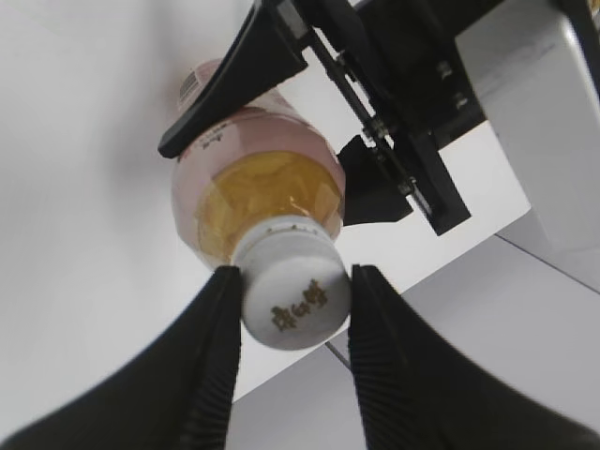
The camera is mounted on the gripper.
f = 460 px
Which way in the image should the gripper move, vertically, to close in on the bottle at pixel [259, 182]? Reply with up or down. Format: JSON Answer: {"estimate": "up"}
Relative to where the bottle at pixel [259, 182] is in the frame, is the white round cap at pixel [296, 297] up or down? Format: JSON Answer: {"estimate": "down"}
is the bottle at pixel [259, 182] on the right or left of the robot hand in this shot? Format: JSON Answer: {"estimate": "left"}
